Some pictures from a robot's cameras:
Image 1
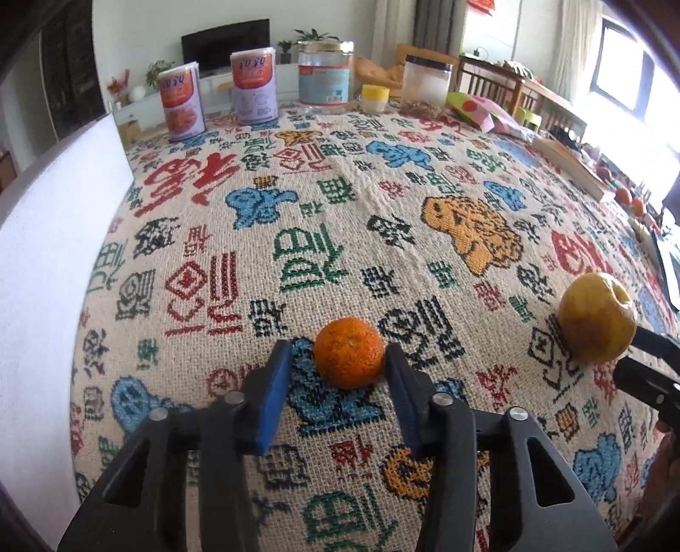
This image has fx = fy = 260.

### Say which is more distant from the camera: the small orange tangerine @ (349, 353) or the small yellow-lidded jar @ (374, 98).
small yellow-lidded jar

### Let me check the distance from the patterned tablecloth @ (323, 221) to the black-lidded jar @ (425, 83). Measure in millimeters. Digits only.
367

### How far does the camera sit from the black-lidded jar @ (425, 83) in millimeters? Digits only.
336

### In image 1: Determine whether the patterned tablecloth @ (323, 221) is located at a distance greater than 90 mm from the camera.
Yes

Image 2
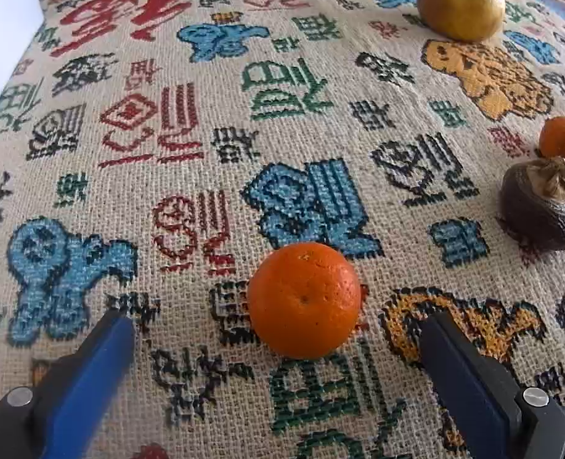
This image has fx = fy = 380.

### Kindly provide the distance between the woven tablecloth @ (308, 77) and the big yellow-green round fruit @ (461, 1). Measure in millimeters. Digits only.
129

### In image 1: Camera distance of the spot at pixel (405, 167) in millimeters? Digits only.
246

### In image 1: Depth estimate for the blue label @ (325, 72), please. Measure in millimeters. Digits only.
295

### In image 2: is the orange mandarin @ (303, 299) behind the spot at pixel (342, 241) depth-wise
No

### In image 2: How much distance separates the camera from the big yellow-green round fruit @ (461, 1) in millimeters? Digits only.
202

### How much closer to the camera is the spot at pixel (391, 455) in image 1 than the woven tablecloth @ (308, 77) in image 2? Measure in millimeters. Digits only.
98

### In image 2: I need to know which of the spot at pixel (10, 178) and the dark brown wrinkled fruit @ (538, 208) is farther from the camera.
spot at pixel (10, 178)

